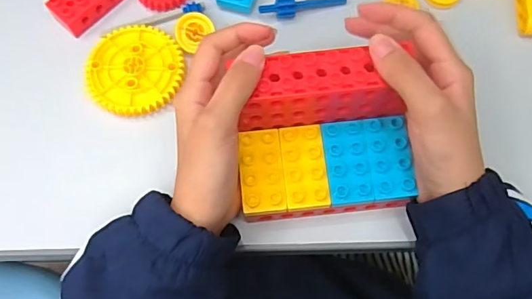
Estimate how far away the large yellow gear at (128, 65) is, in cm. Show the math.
Opposite edges: (84, 70), (185, 70)
True size ≈ 8.3 cm
Size in the image = 185 - 84 = 101 px
Focal length ≈ 460 px
Distance = focal length · true size / size in the image = 460 · 8.3 / 101 = 37.8 cm
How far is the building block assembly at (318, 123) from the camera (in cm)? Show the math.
Opposite edges: (239, 140), (409, 140)
True size ≈ 12.0 cm
Size in the image = 409 - 239 = 170 px
Distance = focal length · true size / size in the image = 460 · 12.0 / 170 = 32.5 cm
